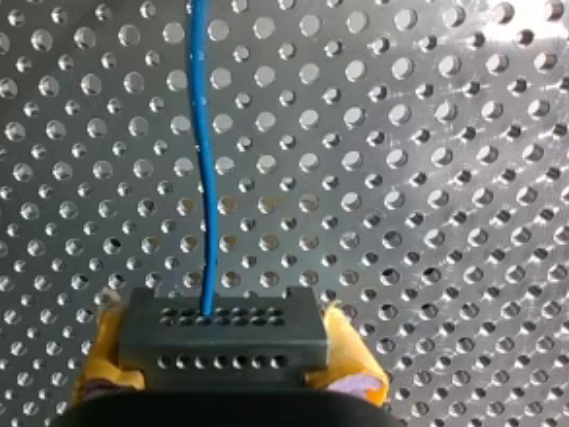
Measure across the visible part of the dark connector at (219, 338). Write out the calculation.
Physical size ≈ 4.5 cm
Endpoints: (117, 338), (327, 338)
Apparent size = 327 - 117 = 210 px
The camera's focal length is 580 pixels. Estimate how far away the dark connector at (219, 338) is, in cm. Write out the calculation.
Depth = focal length × physical size / apparent size = 580 × 4.5 / 210 = 12.4 cm
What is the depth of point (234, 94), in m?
0.27
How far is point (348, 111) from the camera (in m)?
0.27
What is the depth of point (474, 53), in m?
0.25
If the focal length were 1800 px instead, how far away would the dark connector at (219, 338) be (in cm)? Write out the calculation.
Depth = focal length × physical size / apparent size = 1800 × 4.5 / 210 = 38.6 cm
